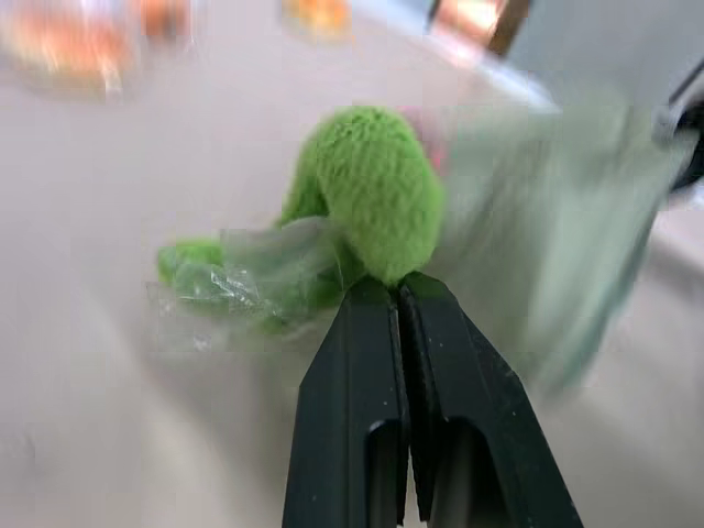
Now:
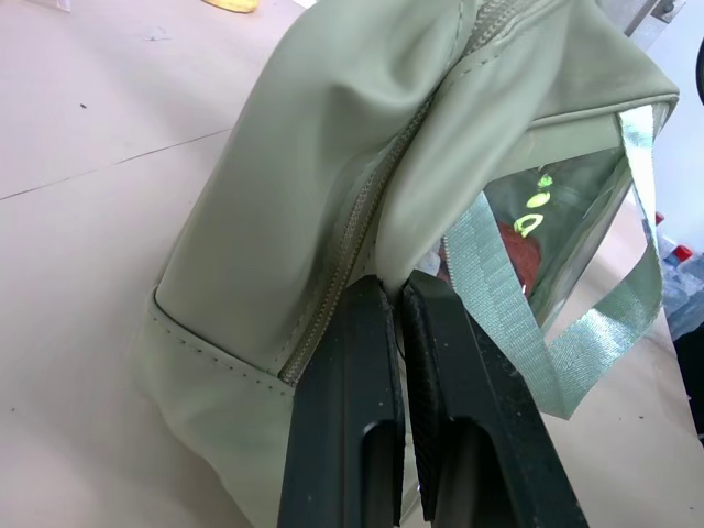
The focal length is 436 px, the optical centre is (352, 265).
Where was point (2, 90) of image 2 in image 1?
[150, 144]
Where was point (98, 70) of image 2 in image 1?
[215, 116]
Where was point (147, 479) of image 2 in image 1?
[267, 460]
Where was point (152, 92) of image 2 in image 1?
[257, 132]
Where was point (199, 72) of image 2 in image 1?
[294, 106]
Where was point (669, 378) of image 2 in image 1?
out of view
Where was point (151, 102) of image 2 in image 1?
[257, 142]
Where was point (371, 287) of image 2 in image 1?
on the gripper
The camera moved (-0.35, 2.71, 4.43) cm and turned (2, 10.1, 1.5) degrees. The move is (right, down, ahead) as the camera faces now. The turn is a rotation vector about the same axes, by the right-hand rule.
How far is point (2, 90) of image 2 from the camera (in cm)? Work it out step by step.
Match in image 1: (150, 144)
Lens distortion: small
Corrected for the turn = (150, 144) rotated by (-2, -10.1, -1.5) degrees = (46, 155)
Disparity in y = 155 - 90 = 65 px
Pixels from centre = 155 - 265 = -110 px
Depth = (focal length * move down - pixels from centre * move ahead) / disparity = (436 * 2.71 - (-110) * 4.43) / 65 = (1181.56 - (-487.3)) / 65 = 1668.86 / 65 = 25.7 cm
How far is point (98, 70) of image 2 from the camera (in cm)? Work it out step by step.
Match in image 1: (215, 116)
Lens distortion: small
Corrected for the turn = (215, 116) rotated by (-2, -10.1, -1.5) degrees = (123, 127)
Disparity in y = 127 - 70 = 57 px
Pixels from centre = 127 - 265 = -138 px
Depth = (focal length * move down - pixels from centre * move ahead) / disparity = (436 * 2.71 - (-138) * 4.43) / 57 = (1181.56 - (-611.34)) / 57 = 1792.9 / 57 = 31.5 cm
